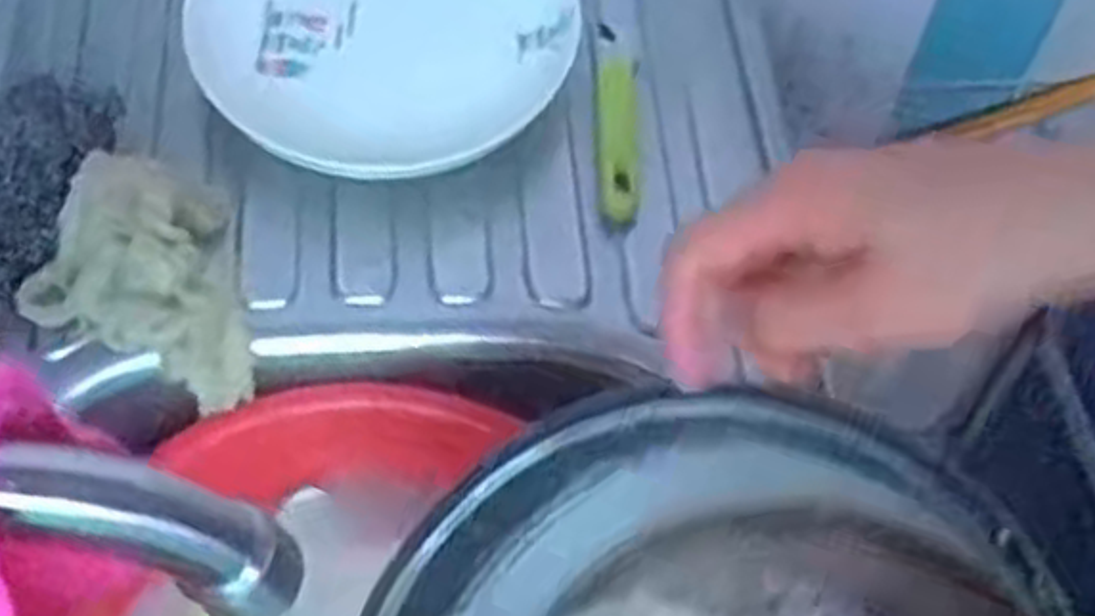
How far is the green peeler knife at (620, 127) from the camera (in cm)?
64.4
